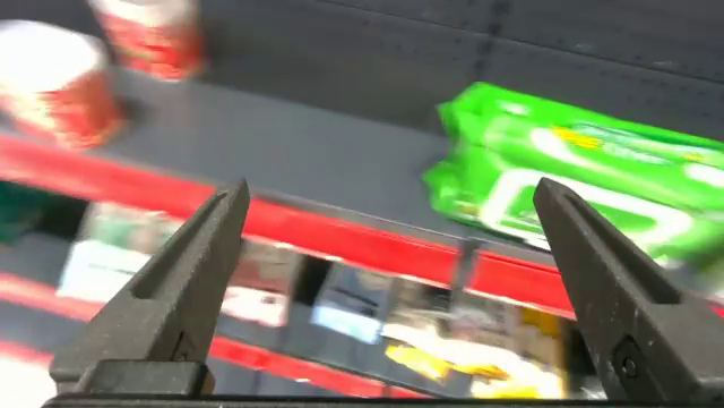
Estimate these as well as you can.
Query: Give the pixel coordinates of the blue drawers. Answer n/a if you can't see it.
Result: n/a
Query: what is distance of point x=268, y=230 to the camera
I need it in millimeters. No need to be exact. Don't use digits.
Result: Three hundred seven millimetres.
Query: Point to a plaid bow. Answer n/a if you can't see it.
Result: n/a
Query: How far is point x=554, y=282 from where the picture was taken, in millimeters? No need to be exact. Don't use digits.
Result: Two hundred seventy-five millimetres.
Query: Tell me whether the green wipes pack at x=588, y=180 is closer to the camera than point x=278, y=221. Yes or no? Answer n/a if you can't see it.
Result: Yes.
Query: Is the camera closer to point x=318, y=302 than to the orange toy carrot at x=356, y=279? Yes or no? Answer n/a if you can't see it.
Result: n/a
